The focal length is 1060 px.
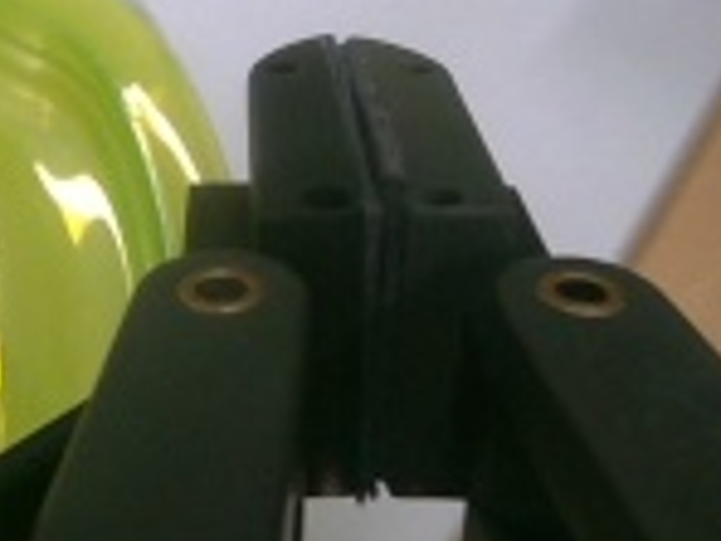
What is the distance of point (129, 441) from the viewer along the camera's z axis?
0.208ft

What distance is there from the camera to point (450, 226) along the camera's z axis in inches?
3.43

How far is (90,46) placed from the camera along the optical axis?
0.168 m

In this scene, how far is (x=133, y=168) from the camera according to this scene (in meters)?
0.163

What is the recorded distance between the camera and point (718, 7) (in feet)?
0.702

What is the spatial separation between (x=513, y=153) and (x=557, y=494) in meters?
0.123

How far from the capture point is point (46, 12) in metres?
0.170

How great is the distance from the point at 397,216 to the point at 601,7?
13.5 centimetres

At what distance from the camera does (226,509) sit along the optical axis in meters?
0.059

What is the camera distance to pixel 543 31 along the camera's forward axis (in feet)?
0.655

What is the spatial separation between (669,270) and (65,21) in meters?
0.111

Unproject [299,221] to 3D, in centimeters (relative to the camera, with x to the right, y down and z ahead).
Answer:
(-0.5, -0.4, 8.6)

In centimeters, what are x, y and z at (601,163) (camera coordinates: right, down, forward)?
(4.2, -1.9, 19.1)

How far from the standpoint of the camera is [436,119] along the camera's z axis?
0.103 metres

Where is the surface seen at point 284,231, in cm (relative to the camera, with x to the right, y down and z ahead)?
(-0.6, -0.3, 8.6)
